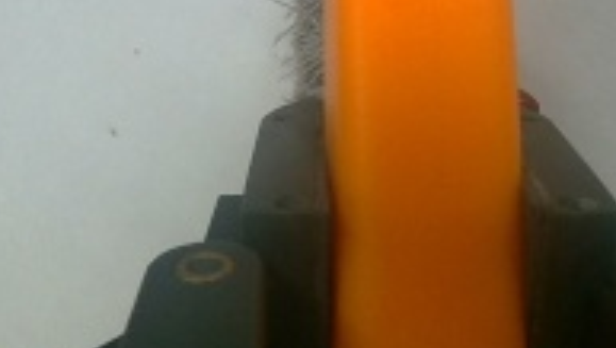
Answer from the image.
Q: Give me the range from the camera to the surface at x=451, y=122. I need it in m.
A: Estimated at 0.075m.
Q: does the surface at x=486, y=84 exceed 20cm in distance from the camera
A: no
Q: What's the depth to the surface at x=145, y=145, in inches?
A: The camera is 6.5in from the surface at x=145, y=145.
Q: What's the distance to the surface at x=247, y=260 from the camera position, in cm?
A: Its depth is about 7.5cm.
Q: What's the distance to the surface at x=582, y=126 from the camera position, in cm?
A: Somewhere near 12.3cm.
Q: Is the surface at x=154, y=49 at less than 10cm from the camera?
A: no
